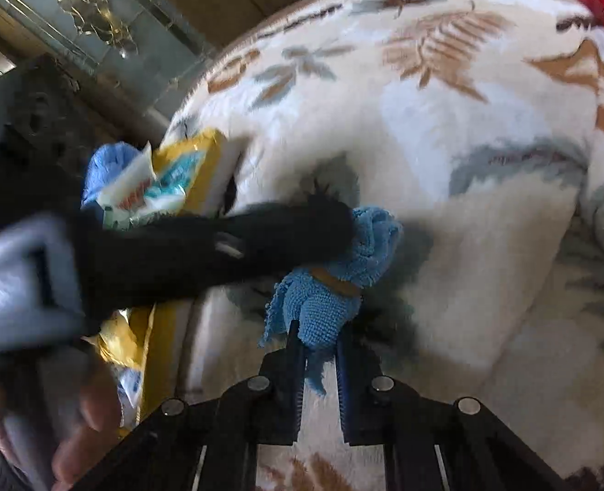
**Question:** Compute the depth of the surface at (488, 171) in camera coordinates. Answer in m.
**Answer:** About 0.127 metres from the camera.

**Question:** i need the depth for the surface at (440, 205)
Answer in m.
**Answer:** Its depth is about 0.137 metres.

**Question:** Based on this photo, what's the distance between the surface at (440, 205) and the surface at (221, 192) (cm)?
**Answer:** Roughly 17.9 centimetres in a straight line.

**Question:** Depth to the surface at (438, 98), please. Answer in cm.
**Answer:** I'd estimate 16.6 centimetres.

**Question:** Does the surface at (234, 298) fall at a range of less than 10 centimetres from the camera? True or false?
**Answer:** false

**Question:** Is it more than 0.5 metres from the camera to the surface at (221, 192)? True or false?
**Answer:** false

